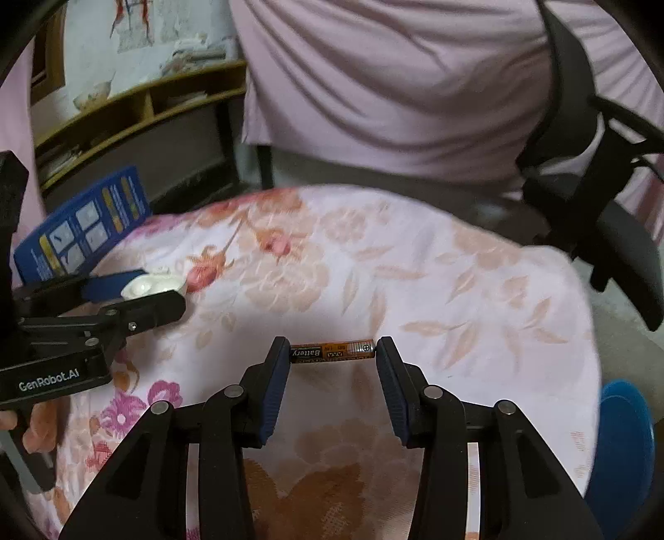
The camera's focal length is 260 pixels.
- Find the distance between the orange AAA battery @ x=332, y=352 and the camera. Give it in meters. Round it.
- About 0.12 meters
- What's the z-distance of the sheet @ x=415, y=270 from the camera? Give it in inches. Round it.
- About 6 inches
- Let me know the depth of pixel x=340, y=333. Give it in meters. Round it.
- About 0.14 meters
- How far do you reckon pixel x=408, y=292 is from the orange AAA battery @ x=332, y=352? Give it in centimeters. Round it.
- About 6 centimeters
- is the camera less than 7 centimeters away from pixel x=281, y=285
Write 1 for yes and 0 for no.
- 0
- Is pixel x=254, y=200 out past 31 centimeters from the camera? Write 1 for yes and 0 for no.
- 0
